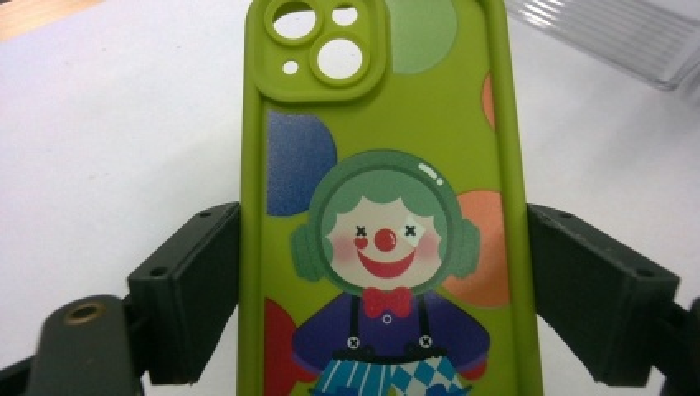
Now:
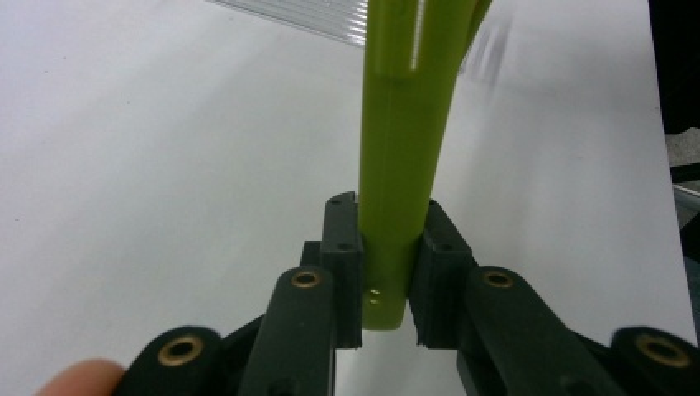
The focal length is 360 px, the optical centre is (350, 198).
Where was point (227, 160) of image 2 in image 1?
hidden
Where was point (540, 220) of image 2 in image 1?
out of view
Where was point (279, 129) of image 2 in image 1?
hidden
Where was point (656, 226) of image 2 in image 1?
out of view
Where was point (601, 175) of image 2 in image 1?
out of view
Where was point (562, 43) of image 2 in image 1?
out of view
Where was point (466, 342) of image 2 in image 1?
on the gripper
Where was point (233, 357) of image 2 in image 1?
on the gripper
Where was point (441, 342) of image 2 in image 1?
on the gripper
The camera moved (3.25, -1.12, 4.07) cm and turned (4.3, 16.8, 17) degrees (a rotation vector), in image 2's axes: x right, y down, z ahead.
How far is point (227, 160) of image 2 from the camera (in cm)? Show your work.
Match in image 1: hidden, so can't triangulate
Estimated depth ≈ 19.8 cm
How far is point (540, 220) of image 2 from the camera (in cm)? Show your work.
Match in image 1: out of view, so can't triangulate
Estimated depth ≈ 19.5 cm
